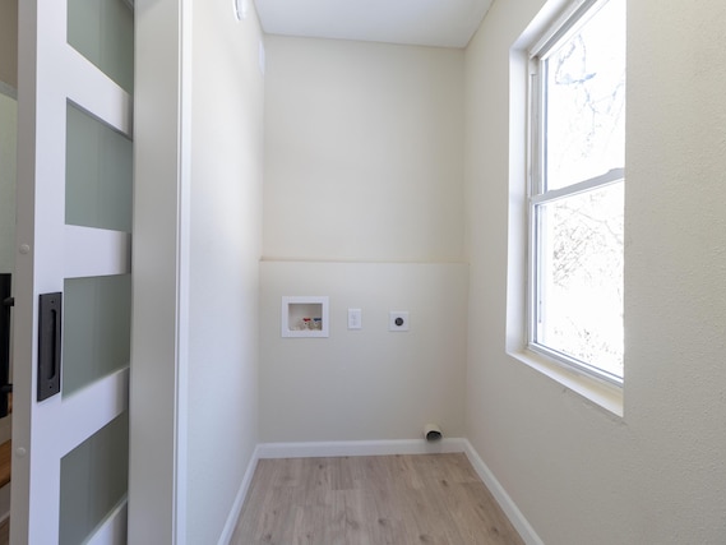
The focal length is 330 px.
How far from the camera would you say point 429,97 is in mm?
2283

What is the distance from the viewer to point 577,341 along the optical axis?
1.36 m

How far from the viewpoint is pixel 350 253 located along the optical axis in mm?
2265

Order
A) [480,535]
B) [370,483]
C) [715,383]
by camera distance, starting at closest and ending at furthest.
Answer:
1. [715,383]
2. [480,535]
3. [370,483]

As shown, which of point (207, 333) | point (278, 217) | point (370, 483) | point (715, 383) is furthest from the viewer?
point (278, 217)

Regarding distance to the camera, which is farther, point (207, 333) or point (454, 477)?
point (454, 477)

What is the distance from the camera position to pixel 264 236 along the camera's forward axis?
2231 mm

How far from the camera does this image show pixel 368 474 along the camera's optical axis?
77.4 inches

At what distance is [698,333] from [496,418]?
3.91ft

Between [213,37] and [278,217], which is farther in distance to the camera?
[278,217]

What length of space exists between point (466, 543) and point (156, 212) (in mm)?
1824

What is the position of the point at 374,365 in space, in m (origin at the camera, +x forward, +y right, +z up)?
(2.19, 0.08, -0.61)

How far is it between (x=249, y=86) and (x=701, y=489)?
2.34 metres

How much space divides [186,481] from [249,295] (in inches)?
39.0

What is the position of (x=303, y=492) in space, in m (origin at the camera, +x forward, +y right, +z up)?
(1.81, -0.33, -1.20)

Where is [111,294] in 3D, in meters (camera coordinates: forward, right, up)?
(0.95, -0.71, -0.06)

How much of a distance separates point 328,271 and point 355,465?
1.22 metres

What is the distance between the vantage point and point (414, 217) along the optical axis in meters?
2.29

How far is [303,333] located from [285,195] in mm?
923

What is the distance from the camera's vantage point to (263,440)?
7.02 feet

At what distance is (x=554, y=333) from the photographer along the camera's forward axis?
1.54 meters

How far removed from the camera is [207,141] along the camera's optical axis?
1240 millimetres

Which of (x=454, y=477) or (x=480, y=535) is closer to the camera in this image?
(x=480, y=535)
